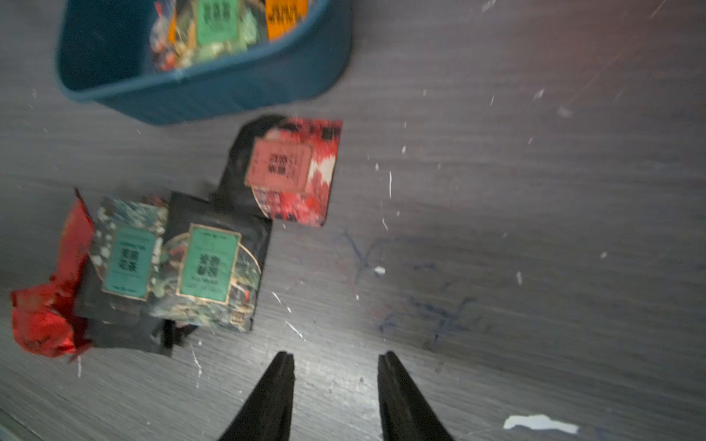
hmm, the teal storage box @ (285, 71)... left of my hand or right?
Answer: left
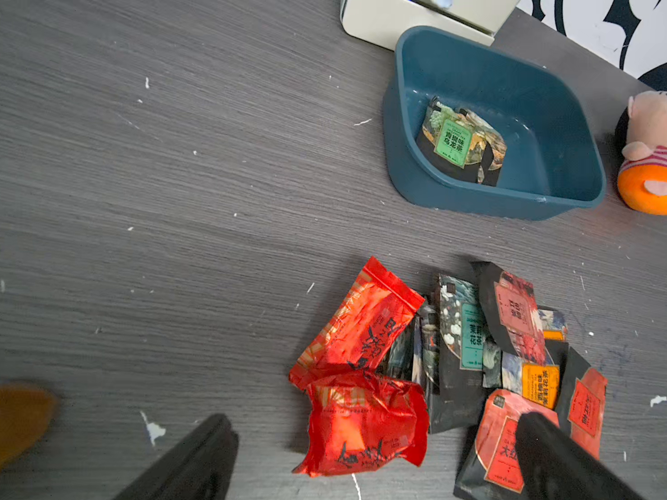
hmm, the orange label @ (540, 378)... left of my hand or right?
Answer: right
